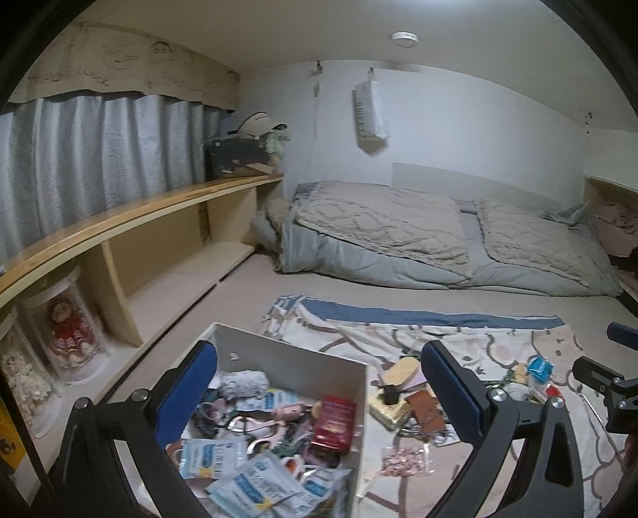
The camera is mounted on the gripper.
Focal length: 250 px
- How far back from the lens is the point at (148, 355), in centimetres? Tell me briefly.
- Approximately 44.3 cm.
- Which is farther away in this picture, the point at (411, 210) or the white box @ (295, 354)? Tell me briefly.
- The point at (411, 210) is further.
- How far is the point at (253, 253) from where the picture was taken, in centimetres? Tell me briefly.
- I'd estimate 101.6 cm.
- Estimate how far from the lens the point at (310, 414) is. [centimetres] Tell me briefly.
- It's 35.4 cm away.
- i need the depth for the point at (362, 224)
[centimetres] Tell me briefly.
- It's 85.3 cm away.
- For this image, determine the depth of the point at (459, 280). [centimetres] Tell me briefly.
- About 79.0 cm from the camera.
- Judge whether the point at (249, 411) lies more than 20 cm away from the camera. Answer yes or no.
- yes
